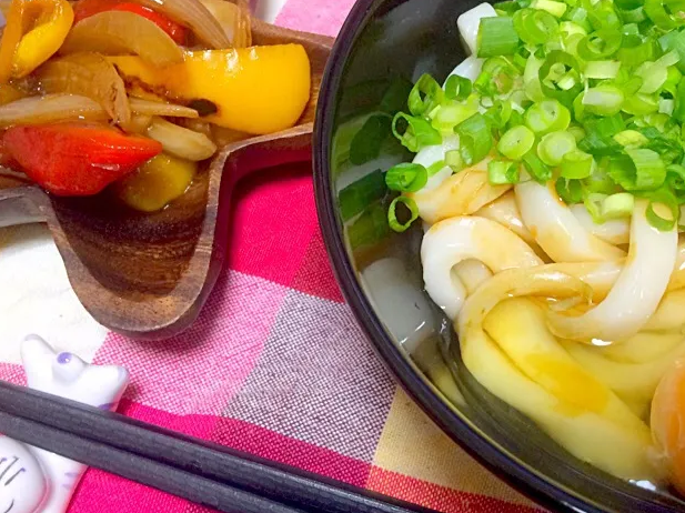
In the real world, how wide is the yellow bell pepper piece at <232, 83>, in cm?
1.8 centimetres

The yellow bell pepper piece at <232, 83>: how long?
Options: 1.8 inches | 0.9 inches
1.8 inches

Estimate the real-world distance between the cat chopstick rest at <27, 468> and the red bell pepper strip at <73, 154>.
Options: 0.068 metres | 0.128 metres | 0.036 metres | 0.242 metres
0.068 metres

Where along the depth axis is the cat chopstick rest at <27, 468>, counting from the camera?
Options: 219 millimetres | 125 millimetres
219 millimetres

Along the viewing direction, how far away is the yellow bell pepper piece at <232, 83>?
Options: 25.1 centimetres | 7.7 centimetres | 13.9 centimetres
25.1 centimetres

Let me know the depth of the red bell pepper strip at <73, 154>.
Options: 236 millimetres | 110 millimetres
236 millimetres

